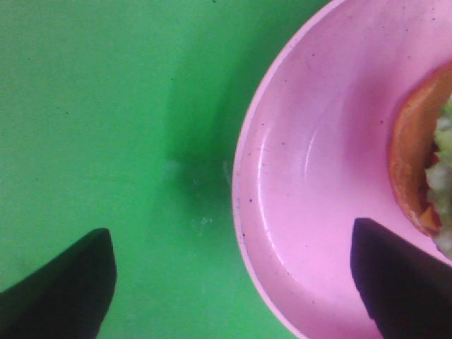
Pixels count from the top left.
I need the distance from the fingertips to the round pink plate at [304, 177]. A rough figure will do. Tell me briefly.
81 mm in a straight line.
